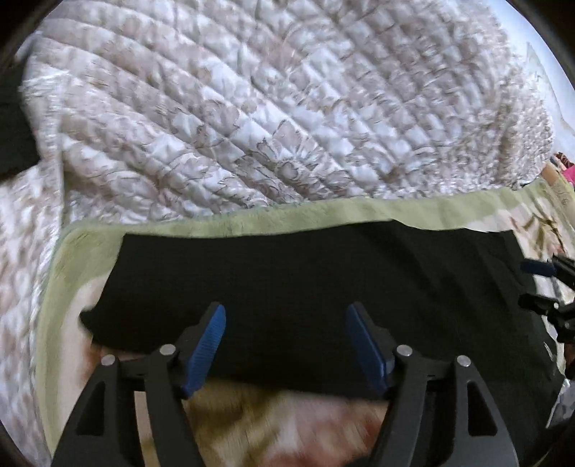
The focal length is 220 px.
less depth (the surface at (205,126) vs the surface at (371,371))	The surface at (371,371)
less depth (the surface at (189,237) vs the surface at (151,282))	The surface at (151,282)
less depth (the surface at (231,299) vs the surface at (319,258))	The surface at (231,299)
straight-line distance the surface at (189,237) to the surface at (319,258)	0.130 m
